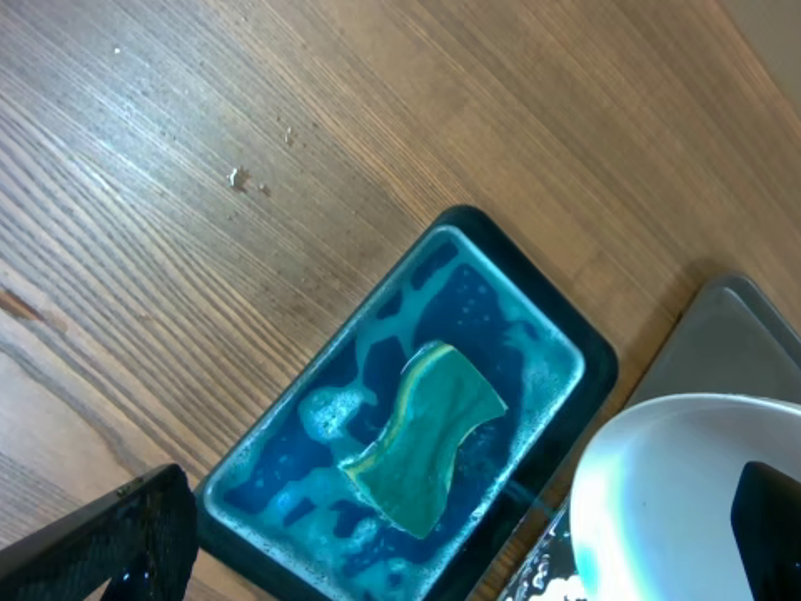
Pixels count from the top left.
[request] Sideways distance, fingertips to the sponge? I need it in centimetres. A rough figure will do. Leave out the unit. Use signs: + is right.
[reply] -3
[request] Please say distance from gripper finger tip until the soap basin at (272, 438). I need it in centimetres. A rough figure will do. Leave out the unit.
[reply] 29
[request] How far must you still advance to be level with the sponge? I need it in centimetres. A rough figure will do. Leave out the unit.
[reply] 24
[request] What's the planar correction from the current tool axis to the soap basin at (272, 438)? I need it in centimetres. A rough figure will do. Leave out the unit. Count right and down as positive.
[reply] -13, 16
